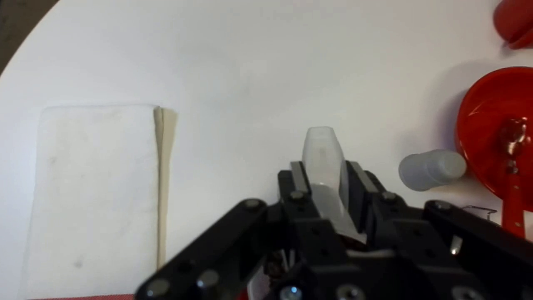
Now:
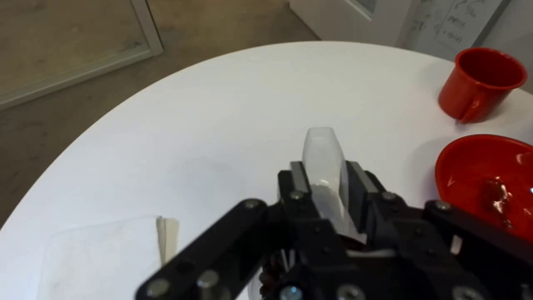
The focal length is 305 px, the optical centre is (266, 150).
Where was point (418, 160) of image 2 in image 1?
[445, 83]
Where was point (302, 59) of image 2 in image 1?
out of view
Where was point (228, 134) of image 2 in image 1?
[240, 16]
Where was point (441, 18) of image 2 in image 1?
out of view
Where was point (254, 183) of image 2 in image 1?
[262, 79]
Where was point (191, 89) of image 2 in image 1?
out of view
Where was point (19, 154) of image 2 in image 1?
out of view
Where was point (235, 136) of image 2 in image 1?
[248, 19]
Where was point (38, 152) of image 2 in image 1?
out of view
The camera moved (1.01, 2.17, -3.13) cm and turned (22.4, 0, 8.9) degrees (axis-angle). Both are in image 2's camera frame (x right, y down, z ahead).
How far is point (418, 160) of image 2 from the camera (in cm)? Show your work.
Same point in image 1: (445, 83)
Lens distortion: small
With the camera's turn undone = (445, 83) rotated by (-22.4, 0, -8.9) degrees = (437, 177)
Parallax in x = 437 - 418 = 19 px
Pixels from centre = 437 - 266 = 171 px
Depth = (focal length * move right - pixels from centre * move ahead) / parallax = (305 * 1.01 - 171 * (-3.13)) / 19 = (308.05 - (-535.23)) / 19 = 843.28 / 19 = 44.4 cm
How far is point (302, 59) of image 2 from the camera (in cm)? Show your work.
Same point in image 1: out of view, so can't triangulate
Depth by eye ≈ 58.5 cm
